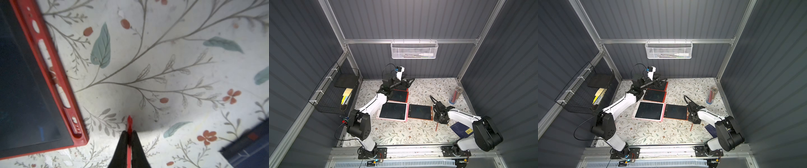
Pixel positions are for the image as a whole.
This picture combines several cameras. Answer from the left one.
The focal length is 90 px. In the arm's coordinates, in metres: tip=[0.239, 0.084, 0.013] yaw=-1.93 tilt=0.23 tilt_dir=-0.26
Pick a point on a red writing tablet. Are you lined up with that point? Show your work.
Red writing tablet: pixel (22, 87)
Spot straight below the gripper: (131, 131)
Error right in the picture ≈ -0.103 m
Error up in the picture ≈ 0.045 m
Picture right, in the arm's axes = (cos(yaw), sin(yaw)) = (cos(-1.93), sin(-1.93)) = (-0.352, -0.936)
Picture up, in the arm's axes = (-sin(yaw), cos(yaw)) = (0.936, -0.352)
Move = error right × picture right + error up × picture up = -0.103 × (-0.352, -0.936) + 0.045 × (0.936, -0.352) = (0.078, 0.081) m
New position = tip + move = (0.239, 0.084) + (0.078, 0.081) = (0.317, 0.165) m
Distance to move = √(0.078² + 0.081²) = 0.112 m
Lined up (within 0.02 m)? 0.112 ≥ 0.02, so no
